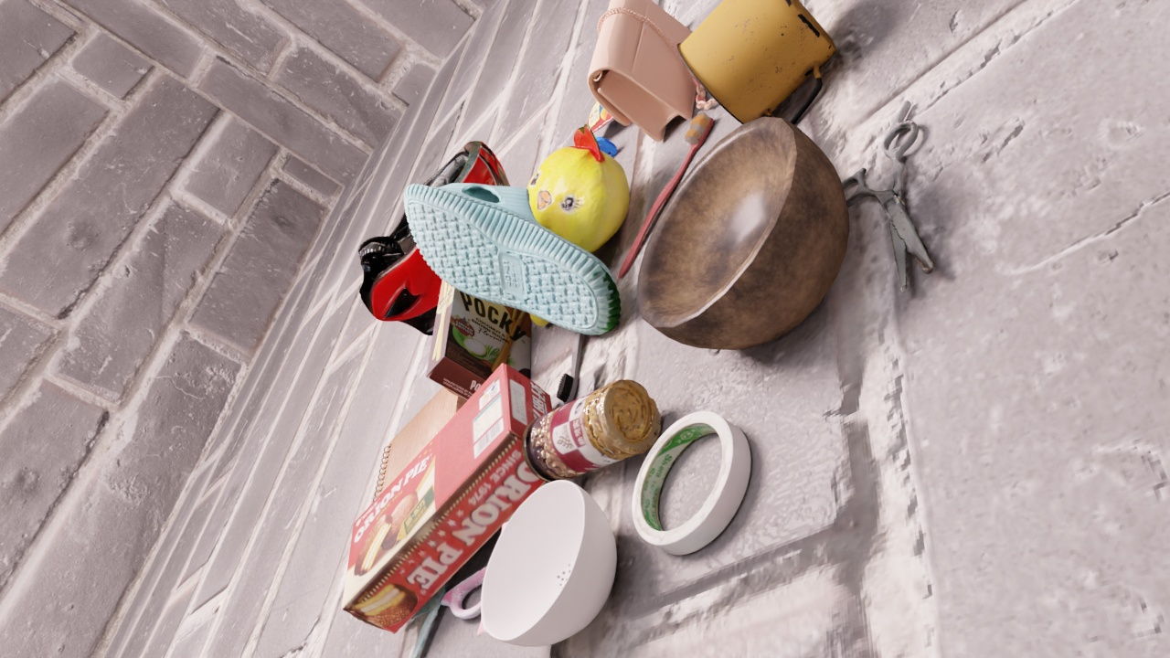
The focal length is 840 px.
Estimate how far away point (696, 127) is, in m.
0.806
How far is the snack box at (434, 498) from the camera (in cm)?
75.1
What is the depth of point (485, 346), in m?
0.867
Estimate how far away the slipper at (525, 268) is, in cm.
82.0
